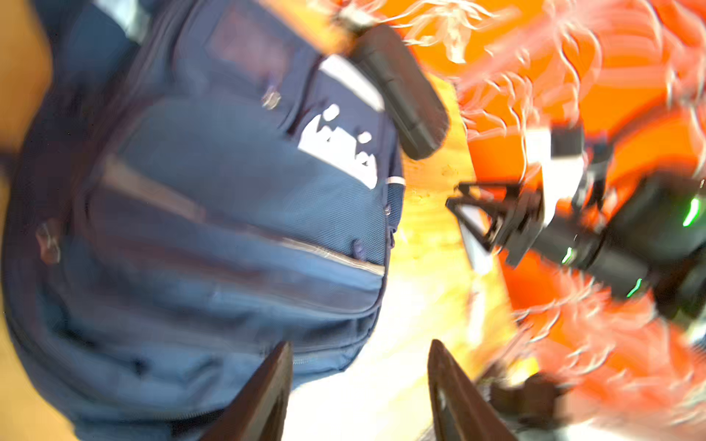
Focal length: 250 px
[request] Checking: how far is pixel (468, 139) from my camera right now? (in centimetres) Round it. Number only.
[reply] 83
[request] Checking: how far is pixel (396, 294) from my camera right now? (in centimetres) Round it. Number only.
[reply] 43
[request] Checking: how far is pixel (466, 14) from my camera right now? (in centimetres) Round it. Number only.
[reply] 60
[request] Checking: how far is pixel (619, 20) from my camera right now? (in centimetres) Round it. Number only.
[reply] 56
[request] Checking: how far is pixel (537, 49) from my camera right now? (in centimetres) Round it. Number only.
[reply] 67
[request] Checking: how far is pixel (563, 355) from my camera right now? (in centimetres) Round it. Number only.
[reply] 68
